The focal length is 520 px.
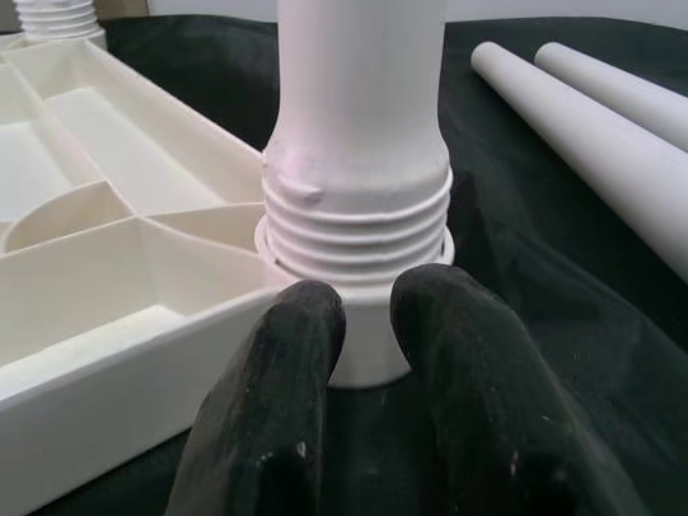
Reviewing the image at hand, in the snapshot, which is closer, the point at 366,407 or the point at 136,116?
the point at 366,407

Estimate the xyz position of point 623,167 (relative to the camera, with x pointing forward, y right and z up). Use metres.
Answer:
(0.191, 0.103, 0.034)

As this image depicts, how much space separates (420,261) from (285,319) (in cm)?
4.6

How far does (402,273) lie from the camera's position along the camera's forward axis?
0.108 meters

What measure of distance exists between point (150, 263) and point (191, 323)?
5.3cm

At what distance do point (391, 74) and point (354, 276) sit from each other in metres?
0.042

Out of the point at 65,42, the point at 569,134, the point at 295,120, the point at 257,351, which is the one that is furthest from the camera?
the point at 65,42

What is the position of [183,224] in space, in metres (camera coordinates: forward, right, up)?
(0.149, -0.047, 0.010)

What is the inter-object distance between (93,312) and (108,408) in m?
0.054

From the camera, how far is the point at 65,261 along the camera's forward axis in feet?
0.442

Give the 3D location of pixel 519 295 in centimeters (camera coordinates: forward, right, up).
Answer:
(16.0, 5.4, -1.1)

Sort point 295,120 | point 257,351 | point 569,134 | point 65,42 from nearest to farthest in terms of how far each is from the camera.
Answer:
point 257,351, point 295,120, point 569,134, point 65,42

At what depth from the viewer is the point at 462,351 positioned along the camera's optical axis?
6.9 centimetres

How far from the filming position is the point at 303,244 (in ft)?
0.368

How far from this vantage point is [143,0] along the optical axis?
49.0 cm

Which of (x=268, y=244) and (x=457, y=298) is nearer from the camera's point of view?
(x=457, y=298)

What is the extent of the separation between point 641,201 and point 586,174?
41 mm

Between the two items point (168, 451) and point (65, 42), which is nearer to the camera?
point (168, 451)

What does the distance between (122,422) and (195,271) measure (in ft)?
0.152

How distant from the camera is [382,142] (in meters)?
0.102

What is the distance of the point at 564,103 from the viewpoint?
0.252m

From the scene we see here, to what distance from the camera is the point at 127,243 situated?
14.3 cm

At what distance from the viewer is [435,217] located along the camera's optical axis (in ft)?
0.371
